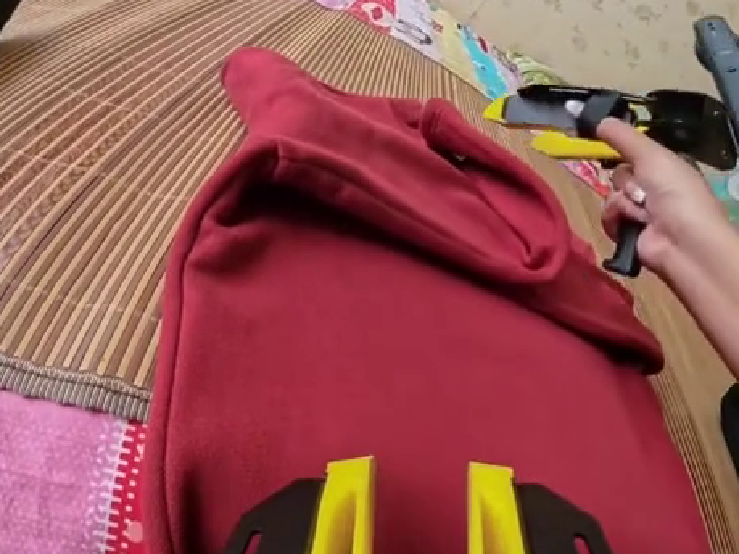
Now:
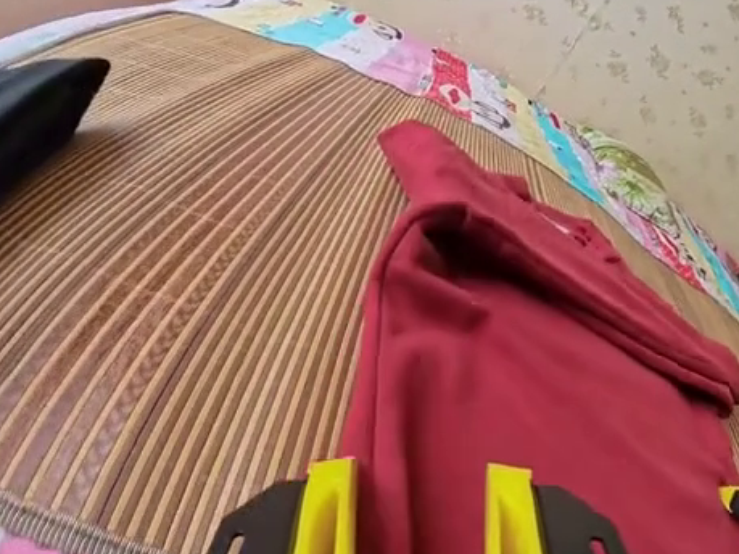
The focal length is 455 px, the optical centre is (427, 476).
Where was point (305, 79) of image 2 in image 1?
out of view
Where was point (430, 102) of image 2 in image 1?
[349, 16]
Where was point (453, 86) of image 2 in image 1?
[377, 4]
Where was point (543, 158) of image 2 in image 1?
[465, 76]
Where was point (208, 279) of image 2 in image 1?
[100, 149]
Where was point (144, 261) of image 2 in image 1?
[43, 138]
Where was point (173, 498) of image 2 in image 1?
[45, 319]
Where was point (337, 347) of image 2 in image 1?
hidden
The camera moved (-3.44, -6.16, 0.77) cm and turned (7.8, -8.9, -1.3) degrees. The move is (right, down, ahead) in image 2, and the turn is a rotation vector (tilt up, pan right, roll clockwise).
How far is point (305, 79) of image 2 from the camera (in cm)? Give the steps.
In image 1: out of view, so can't triangulate
Depth by eye ≈ 50.1 cm
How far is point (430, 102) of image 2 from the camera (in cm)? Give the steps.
In image 1: (349, 16)
Lens distortion: too large to triangulate
Depth by eye ≈ 68.1 cm
